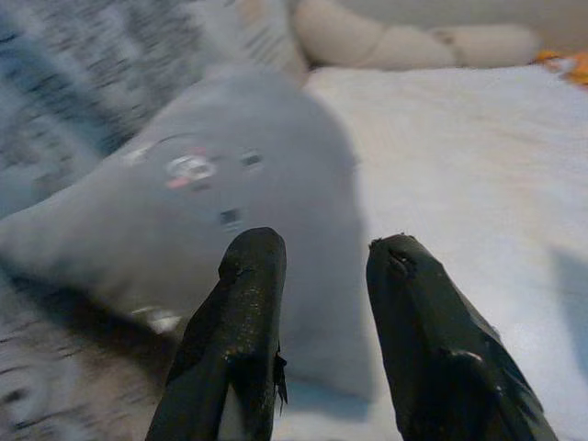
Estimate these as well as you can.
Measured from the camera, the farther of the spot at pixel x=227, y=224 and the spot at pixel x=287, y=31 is the spot at pixel x=287, y=31.
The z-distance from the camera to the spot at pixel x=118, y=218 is 23 cm.
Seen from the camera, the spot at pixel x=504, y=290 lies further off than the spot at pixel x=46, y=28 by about 11 cm.
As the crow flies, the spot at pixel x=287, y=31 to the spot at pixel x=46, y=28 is 79 cm.
